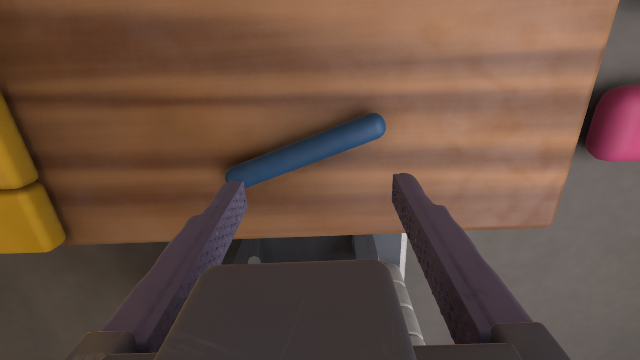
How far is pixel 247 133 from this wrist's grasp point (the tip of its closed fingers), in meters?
0.080

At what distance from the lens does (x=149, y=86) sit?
0.672 ft

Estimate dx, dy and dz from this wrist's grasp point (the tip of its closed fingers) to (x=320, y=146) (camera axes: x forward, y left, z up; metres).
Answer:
(0.033, -0.001, 0.028)

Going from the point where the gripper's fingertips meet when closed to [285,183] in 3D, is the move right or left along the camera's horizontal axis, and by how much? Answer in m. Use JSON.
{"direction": "left", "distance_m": 0.026}

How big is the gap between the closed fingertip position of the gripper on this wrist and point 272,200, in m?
0.079

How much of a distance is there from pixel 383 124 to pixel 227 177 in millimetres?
113

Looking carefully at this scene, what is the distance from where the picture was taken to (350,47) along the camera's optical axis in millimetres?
193

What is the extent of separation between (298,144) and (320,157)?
0.017m

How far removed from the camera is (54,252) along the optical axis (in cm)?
115.0

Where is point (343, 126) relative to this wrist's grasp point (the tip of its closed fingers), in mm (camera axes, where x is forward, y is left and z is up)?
(32, -16, 41)

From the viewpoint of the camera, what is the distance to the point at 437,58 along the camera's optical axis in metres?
0.195

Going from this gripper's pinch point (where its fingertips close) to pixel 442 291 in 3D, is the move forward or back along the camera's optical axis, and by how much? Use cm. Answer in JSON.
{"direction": "back", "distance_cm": 7.2}

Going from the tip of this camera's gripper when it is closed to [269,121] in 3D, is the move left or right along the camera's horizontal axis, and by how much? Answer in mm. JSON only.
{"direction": "left", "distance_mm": 35}

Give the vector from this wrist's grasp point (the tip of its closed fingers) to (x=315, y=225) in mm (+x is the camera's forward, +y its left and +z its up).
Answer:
(78, 3, -31)

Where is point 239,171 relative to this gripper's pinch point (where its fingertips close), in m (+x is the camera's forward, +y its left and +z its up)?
(0.043, 0.055, 0.012)

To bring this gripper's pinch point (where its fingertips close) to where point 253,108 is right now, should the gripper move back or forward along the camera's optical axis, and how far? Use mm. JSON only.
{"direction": "forward", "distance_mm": 41}

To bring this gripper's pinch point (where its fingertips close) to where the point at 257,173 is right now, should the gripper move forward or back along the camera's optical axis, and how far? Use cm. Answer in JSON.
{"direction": "forward", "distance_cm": 4.1}

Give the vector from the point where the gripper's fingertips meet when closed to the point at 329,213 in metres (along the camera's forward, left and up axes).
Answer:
(0.074, -0.008, -0.021)

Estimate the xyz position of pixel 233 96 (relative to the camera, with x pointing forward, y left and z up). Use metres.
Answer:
(0.207, 0.059, 0.057)

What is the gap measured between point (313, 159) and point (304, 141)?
0.045 feet
